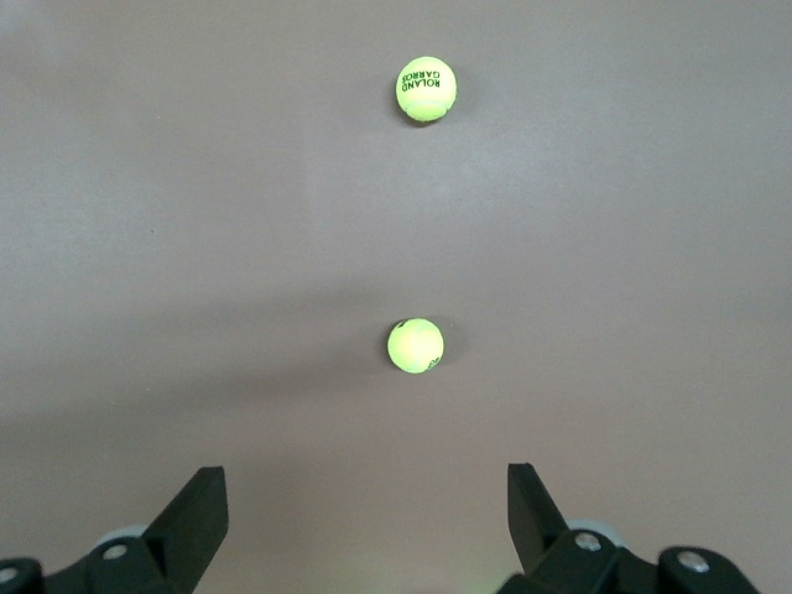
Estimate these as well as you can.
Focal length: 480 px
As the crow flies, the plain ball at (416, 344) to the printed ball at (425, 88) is 29.3 centimetres.
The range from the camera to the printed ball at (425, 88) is 52.7 centimetres.
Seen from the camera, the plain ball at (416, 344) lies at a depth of 58.2 centimetres.
